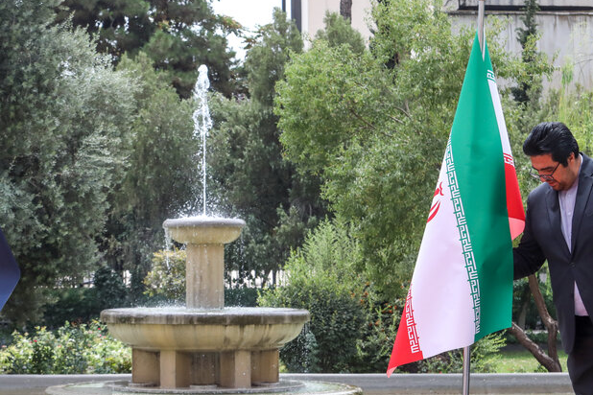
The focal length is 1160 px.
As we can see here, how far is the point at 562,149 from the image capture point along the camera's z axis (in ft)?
18.5

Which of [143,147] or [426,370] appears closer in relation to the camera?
[426,370]

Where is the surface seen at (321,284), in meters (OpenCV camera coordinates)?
(0.43, 1.48, 19.73)

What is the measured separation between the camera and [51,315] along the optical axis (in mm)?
30244

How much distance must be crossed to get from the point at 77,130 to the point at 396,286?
6219 millimetres

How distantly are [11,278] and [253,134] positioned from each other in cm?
2777

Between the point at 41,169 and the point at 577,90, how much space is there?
37.9 ft

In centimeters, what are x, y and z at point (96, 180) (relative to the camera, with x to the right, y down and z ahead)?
(-349, -29, 2017)

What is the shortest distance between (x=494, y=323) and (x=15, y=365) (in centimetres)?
1367

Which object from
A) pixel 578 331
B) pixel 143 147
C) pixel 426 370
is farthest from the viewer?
pixel 143 147

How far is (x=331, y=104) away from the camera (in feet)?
64.4

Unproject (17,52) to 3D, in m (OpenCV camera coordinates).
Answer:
(-4.67, -2.44, 19.42)

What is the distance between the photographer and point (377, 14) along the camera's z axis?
19983 millimetres

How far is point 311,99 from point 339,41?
46.3 ft

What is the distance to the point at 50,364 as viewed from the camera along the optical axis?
1822cm

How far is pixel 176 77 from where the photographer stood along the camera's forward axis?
37956mm

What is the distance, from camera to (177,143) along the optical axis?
1304 inches

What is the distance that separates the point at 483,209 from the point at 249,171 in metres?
27.7

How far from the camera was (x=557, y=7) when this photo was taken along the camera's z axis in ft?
122

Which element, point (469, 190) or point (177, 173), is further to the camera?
point (177, 173)

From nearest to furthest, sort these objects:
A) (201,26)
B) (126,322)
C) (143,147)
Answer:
(126,322), (143,147), (201,26)

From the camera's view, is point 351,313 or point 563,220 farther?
point 351,313

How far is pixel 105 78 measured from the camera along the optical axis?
2105 centimetres
